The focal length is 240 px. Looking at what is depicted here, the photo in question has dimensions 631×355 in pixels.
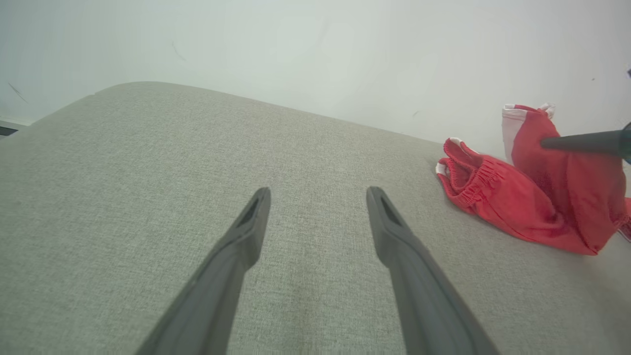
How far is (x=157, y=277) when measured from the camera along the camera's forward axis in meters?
0.166

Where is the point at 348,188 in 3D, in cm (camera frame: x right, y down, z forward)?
(3.8, 0.2, 27.4)

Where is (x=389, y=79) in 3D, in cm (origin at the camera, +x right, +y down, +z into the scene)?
(17.2, -25.1, 55.6)

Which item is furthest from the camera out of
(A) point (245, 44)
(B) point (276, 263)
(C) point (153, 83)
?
(A) point (245, 44)

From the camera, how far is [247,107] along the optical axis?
39.2 cm

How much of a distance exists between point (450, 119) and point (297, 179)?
529 mm

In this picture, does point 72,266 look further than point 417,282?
Yes

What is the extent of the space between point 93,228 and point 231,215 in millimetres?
107

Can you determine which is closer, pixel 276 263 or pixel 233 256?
pixel 233 256

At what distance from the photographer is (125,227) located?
0.615 feet

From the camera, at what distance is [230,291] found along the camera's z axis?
0.228 feet

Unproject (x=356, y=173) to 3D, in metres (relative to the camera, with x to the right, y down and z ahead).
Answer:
(0.050, -0.016, 0.297)

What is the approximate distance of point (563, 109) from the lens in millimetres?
578

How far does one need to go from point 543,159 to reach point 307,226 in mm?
306

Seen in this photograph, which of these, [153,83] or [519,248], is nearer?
[519,248]

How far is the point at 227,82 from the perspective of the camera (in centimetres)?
56.7

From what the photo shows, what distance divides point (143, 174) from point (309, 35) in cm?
44.5

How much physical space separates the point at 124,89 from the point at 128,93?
0.031 metres

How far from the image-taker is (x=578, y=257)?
0.273m

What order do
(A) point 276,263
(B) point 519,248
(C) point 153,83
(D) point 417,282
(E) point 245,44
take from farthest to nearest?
(E) point 245,44
(C) point 153,83
(B) point 519,248
(A) point 276,263
(D) point 417,282

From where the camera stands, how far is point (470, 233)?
0.260m

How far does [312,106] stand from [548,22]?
539 millimetres

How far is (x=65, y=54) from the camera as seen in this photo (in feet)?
1.729
